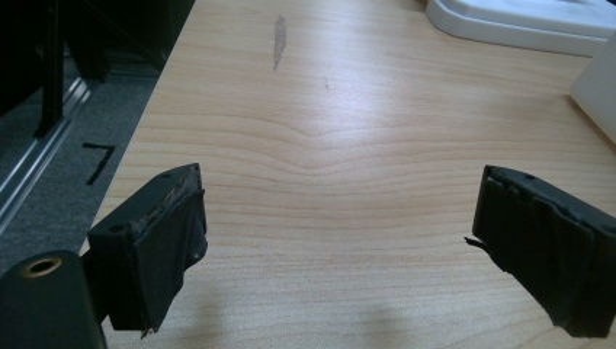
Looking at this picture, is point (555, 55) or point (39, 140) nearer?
point (555, 55)

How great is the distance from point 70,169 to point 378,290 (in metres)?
1.246

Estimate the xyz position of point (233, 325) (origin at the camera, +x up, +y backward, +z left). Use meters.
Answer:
(-0.057, -0.119, 0.028)

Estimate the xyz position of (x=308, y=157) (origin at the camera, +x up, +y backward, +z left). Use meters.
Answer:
(0.010, -0.184, 0.000)

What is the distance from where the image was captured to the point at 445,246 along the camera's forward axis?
156 millimetres

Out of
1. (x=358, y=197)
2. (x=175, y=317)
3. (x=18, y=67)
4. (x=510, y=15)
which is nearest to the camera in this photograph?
(x=175, y=317)

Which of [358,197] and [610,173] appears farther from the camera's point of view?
[610,173]

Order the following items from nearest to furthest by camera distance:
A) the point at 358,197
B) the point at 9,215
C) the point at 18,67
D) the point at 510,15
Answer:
the point at 358,197 → the point at 510,15 → the point at 9,215 → the point at 18,67

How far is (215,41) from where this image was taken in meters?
0.258

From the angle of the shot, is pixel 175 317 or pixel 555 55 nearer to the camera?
pixel 175 317

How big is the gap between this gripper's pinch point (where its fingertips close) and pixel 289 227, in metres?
0.045

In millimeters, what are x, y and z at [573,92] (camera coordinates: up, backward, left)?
(72, -271, -230)

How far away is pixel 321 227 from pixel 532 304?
101mm

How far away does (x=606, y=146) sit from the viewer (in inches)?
9.38

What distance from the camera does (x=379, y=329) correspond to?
12.5 cm

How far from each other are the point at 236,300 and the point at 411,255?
0.083 metres

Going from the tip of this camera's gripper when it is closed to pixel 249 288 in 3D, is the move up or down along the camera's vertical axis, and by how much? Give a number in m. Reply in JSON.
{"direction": "down", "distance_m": 0.039}

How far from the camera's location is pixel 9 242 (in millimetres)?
866

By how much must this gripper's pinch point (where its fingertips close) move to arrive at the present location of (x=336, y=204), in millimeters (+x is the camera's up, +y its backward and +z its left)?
(-8, -50, -5)

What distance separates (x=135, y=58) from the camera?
1.480 m

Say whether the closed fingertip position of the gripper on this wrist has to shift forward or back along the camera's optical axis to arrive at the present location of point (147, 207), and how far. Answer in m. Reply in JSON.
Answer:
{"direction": "back", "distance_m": 0.043}

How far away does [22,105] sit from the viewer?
3.996 feet

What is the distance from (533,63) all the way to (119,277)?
400 mm

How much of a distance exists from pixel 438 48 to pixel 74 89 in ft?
5.028

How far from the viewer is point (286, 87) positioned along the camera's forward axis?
0.747 ft

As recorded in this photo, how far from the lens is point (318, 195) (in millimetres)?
166

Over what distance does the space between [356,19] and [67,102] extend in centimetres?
140.1
